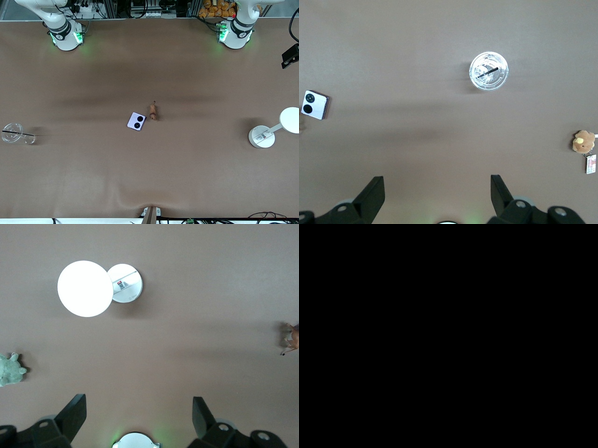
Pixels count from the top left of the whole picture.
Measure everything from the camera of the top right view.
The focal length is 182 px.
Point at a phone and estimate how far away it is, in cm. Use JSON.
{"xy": [315, 104], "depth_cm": 61.5}
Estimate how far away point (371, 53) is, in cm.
59.5
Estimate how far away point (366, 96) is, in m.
0.622
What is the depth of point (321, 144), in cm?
66.2
